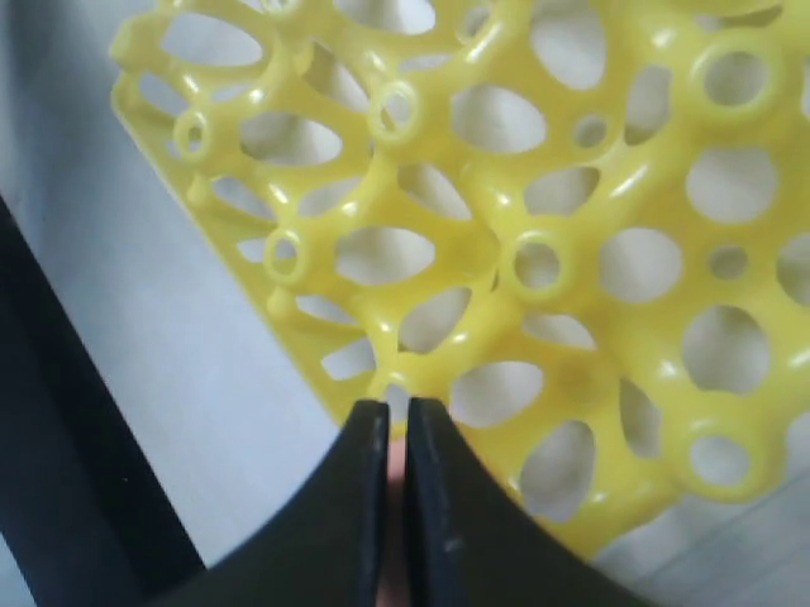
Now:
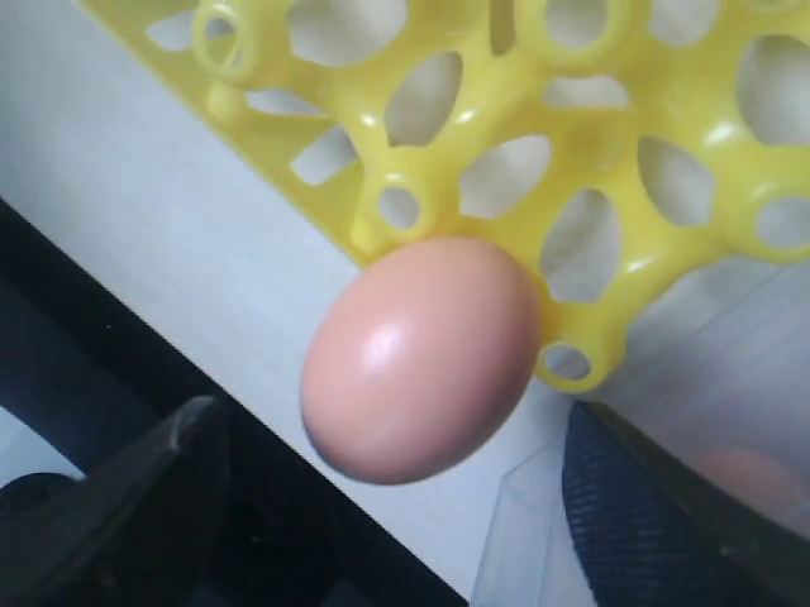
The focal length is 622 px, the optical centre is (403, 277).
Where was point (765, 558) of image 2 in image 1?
on the gripper
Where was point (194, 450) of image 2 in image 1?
on the gripper
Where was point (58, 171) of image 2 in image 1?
[139, 320]
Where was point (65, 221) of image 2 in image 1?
[128, 363]
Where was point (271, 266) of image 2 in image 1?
[283, 436]
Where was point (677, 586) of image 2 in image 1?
on the gripper
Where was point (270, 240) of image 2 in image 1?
[288, 413]
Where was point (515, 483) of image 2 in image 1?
out of view
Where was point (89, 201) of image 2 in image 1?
[153, 349]
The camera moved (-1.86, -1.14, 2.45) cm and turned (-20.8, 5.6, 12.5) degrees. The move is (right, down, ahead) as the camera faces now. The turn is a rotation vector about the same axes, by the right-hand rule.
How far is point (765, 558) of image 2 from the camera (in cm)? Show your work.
Match in image 1: it moves with the camera, so can't triangulate
Estimated depth ≈ 7.0 cm
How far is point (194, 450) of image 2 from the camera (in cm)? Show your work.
Match in image 1: it moves with the camera, so can't triangulate
Estimated depth ≈ 10.0 cm
